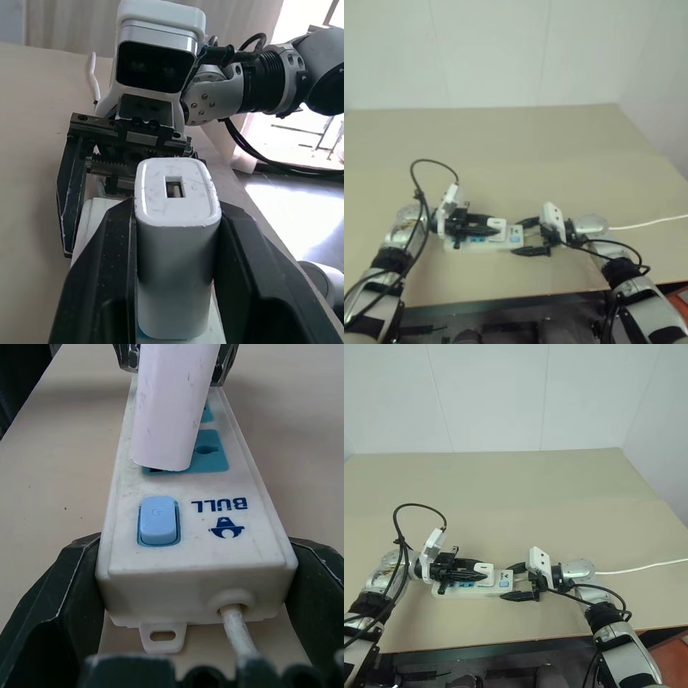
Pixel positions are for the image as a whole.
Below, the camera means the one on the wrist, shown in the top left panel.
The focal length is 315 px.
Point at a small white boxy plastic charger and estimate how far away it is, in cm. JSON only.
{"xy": [177, 232], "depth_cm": 7.9}
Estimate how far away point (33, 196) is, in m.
0.21
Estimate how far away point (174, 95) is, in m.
0.20
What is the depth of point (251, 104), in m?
0.29
